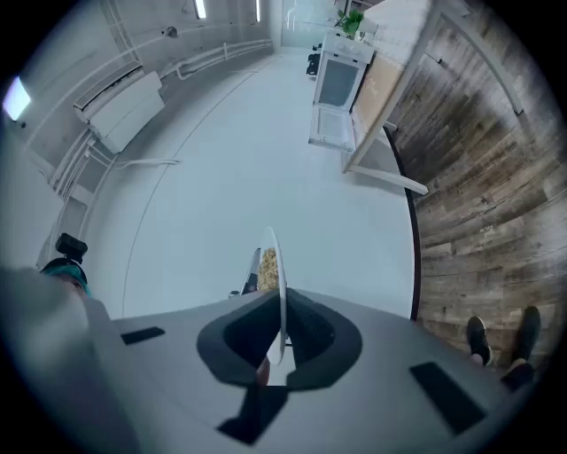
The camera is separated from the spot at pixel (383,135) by 112 centimetres.
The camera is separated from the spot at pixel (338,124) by 62 centimetres.
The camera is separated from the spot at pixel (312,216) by 79 centimetres.
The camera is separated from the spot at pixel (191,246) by 71 centimetres.
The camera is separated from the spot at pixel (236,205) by 80 centimetres.
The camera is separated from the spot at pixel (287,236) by 75 centimetres.
